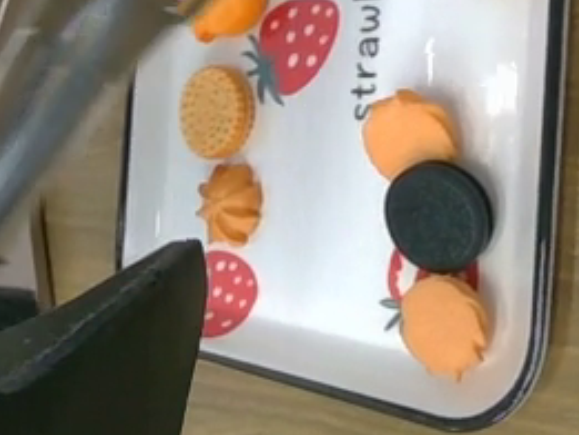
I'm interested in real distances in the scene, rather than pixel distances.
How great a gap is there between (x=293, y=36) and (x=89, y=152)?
0.602ft

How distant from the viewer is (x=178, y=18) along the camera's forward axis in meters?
0.316

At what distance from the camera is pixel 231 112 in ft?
1.439

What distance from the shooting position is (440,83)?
363mm

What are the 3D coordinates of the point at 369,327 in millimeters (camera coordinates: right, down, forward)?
(37, 49, 395)

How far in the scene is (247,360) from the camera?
433mm

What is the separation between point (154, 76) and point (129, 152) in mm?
44

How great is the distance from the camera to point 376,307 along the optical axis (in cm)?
39.1

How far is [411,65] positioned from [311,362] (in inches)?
5.66

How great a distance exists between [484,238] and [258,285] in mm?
143

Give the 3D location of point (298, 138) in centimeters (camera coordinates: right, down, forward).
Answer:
(0.5, -3.9, 42.3)

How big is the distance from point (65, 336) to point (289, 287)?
1.078 ft

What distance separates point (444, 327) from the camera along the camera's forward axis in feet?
1.136

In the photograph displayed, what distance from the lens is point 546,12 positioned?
1.063 ft

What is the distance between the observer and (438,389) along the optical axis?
357 millimetres

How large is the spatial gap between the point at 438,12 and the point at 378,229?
100mm

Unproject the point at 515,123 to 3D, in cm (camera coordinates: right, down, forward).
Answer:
(9.0, -3.7, 33.7)

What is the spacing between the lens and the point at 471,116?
1.155 ft
